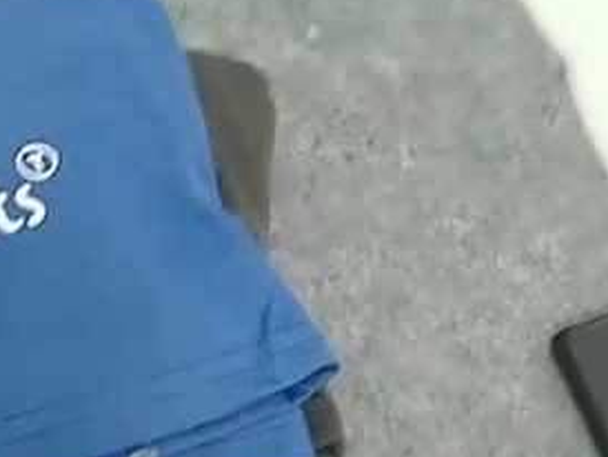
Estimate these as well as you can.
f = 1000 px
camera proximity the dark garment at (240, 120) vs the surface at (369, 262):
The dark garment at (240, 120).
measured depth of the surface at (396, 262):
41.6 cm.
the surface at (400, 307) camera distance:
40.7 cm.
